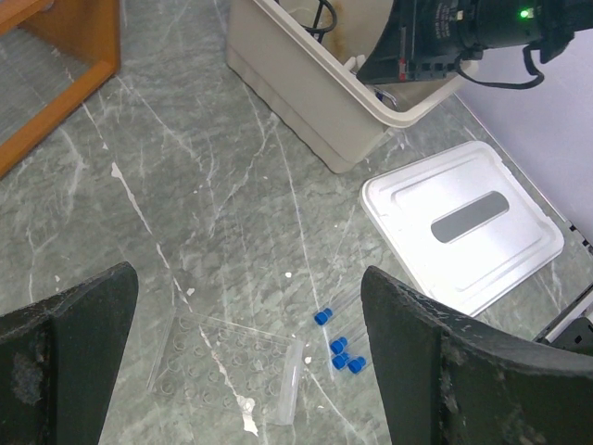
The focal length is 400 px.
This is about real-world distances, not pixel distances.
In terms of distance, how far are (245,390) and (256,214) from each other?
0.20 m

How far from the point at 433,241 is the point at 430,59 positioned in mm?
232

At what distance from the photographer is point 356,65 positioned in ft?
1.76

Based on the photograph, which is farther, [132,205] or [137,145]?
[137,145]

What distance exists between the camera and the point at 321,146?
20.85 inches

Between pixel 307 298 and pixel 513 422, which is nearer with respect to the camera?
pixel 513 422

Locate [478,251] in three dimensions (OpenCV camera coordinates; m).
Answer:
(0.243, 0.039, 0.556)

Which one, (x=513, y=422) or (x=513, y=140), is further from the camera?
(x=513, y=140)

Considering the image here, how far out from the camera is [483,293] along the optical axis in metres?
0.53

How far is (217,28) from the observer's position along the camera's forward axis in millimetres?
609

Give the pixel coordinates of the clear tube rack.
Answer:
(228, 357)

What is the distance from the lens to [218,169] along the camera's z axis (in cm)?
48.9

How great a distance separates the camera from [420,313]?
0.10 m

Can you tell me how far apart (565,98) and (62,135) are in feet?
2.44

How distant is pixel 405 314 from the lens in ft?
0.34

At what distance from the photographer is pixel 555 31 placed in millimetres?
316

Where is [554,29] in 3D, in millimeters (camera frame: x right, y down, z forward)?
(192, -145, 314)

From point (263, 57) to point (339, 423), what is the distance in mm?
430
